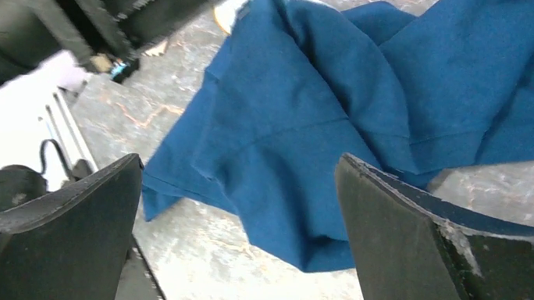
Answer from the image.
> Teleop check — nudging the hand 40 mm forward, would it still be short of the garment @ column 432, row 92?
yes
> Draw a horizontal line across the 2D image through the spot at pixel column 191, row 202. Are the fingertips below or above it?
above
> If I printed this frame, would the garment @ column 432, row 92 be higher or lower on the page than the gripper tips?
higher
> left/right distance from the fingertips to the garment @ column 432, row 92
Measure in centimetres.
13.5 to the right
